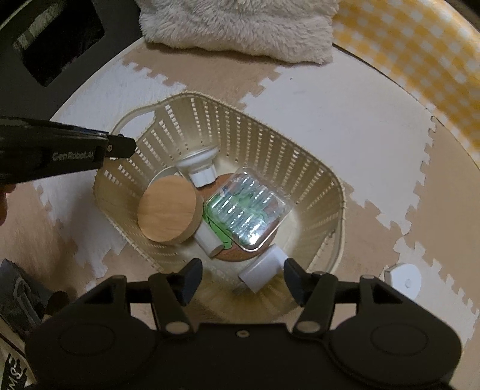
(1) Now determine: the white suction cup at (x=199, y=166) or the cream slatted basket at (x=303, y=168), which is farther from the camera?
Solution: Looks like the white suction cup.
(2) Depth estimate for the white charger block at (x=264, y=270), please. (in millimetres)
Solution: Depth: 198 mm.
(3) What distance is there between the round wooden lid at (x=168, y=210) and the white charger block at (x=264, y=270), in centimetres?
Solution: ~10.4 cm
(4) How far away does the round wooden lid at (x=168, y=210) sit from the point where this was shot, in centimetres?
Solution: That's 19.7 cm.
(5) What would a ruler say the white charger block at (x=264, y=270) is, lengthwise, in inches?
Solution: Somewhere around 1.8 in.
